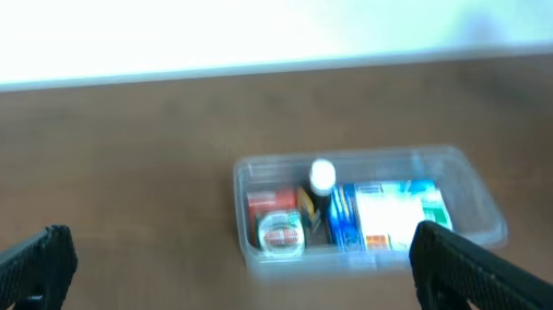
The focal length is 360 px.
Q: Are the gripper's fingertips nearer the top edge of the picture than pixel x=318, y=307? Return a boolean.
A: true
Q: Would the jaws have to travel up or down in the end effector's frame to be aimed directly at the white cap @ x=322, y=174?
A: down
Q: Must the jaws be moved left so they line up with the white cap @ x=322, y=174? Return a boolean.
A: false
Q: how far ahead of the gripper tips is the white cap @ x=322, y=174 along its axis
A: about 0.30 metres
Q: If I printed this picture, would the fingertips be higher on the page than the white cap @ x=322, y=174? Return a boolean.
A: false
